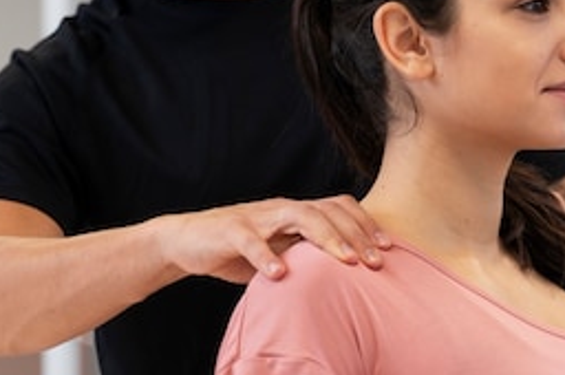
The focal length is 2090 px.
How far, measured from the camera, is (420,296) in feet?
4.02

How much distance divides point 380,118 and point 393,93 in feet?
0.11

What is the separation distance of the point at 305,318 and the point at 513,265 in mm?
221

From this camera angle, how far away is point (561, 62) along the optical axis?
49.0 inches

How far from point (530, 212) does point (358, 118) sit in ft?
0.44

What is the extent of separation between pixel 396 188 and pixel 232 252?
0.11 meters

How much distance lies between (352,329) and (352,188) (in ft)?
1.36

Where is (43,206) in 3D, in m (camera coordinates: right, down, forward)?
(-0.19, 0.01, 1.64)

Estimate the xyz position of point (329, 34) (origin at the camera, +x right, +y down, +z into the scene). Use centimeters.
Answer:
(3, -10, 141)

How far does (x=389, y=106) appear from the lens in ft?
4.40

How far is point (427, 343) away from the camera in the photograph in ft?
3.94

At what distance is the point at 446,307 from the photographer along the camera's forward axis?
122 centimetres

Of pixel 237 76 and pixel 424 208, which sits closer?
pixel 424 208

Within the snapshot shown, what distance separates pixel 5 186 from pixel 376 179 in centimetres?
36

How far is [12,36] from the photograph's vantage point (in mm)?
2600

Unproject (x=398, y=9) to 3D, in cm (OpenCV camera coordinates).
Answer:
(7, -11, 130)

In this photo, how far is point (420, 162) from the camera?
1.31 meters

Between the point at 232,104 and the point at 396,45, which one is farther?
the point at 232,104

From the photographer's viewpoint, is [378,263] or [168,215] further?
[168,215]

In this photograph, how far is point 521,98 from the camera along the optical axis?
4.10ft

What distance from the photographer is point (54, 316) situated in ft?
4.88
